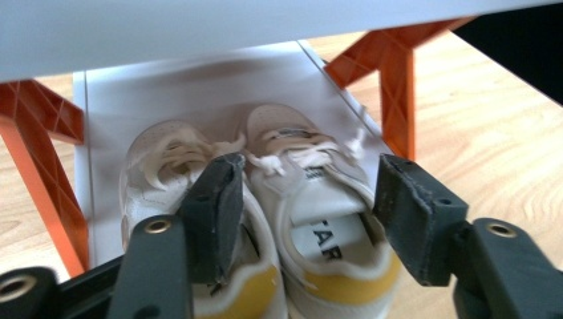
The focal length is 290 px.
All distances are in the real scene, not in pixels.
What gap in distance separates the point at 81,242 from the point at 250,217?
0.385 feet

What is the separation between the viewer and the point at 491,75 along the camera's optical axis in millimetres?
358

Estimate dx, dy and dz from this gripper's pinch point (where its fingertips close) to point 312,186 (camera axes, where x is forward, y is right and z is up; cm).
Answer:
(2.1, 0.5, -0.5)

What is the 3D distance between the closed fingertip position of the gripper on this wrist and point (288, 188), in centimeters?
1.6

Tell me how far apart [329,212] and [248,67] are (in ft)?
0.733

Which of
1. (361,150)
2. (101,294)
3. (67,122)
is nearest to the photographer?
(101,294)

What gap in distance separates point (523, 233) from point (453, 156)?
0.227m

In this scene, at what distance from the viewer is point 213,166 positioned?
0.301 feet

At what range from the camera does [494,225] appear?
0.216 feet

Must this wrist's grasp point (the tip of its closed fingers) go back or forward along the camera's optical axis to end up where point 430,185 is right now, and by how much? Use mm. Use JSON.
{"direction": "back", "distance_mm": 33}

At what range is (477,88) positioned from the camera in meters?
0.337

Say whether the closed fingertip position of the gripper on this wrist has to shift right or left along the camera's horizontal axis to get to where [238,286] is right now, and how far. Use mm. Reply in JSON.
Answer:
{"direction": "left", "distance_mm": 24}

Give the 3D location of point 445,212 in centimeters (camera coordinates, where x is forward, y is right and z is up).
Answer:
(7.0, 4.0, -1.3)

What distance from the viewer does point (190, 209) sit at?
69 mm

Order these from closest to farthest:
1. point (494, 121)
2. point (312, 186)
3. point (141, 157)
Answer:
point (312, 186) → point (141, 157) → point (494, 121)

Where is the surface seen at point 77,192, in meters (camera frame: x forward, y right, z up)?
(0.194, -0.138, -0.022)

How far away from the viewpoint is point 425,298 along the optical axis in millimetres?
183

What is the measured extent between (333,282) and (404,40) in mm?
179

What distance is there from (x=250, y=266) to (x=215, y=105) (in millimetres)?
194

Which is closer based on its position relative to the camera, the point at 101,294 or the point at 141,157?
the point at 101,294

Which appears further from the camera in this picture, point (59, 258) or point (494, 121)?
point (494, 121)

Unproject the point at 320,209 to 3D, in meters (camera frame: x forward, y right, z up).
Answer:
(0.125, 0.017, -0.021)

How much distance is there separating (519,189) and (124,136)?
33.7 cm

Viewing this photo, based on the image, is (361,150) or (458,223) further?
(361,150)

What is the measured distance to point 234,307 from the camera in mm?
91

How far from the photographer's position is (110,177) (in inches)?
8.11

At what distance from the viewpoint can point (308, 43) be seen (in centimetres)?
36.3
